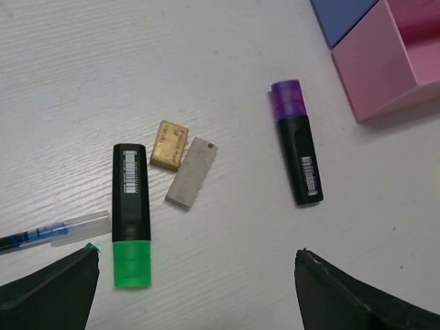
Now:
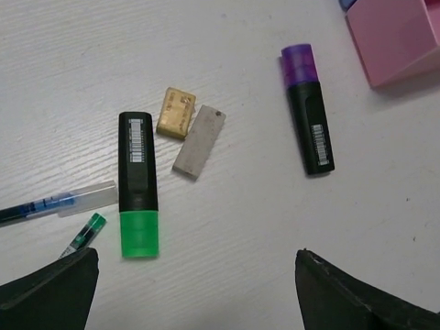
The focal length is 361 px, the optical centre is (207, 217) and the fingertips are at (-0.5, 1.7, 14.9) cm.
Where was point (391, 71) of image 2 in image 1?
[376, 107]
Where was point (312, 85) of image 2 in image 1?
[300, 119]
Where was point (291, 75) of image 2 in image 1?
[280, 109]
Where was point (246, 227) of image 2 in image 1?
[237, 256]
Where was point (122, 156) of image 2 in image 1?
[116, 187]
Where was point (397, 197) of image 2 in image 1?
[384, 226]
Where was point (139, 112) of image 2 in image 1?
[133, 144]
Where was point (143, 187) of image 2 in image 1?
[136, 217]
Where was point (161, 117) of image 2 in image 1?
[155, 149]
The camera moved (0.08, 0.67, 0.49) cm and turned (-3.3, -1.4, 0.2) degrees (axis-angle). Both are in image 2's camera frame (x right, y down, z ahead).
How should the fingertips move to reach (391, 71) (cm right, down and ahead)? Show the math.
Same point in image 1: (376, 107)
Lens distortion: small
Corrected for the turn = (376, 107) rotated by (3.3, 1.4, -0.2) degrees = (390, 82)
Parallax in y = 82 - 71 = 11 px
Pixels from centre = 82 - 217 = -135 px
Depth = (focal length * move down - pixels from centre * move ahead) / parallax = (361 * 0.67 - (-135) * 0.49) / 11 = (241.87 - (-66.15)) / 11 = 308.02 / 11 = 28.0 cm
Right of the camera: about 14.5 cm
Down from the camera: about -11.4 cm
From the fingertips = (right, down, depth) - fingertips = (14.5, -11.4, 28.0) - (-0.5, 1.7, 14.9) = (15.0, -13.1, 13.1) cm
Between the fingers? no
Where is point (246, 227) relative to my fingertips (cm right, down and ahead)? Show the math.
Same point in image 1: (237, 256)
Lens distortion: small
Corrected for the turn = (237, 256) rotated by (3.3, 1.4, -0.2) degrees = (246, 235)
Parallax in y = 235 - 227 = 8 px, too small to triangulate
Depth by eye: about 28.1 cm
Right of the camera = (x - centre x) * depth / focal length = (246 - 207) * 28.1 / 361 = 3.0 cm
Down from the camera = (y - centre y) * depth / focal length = (227 - 217) * 28.1 / 361 = 0.8 cm
From the fingertips = (right, down, depth) - fingertips = (3.0, 0.8, 28.1) - (-0.5, 1.7, 14.9) = (3.5, -0.9, 13.2) cm
Between the fingers? no
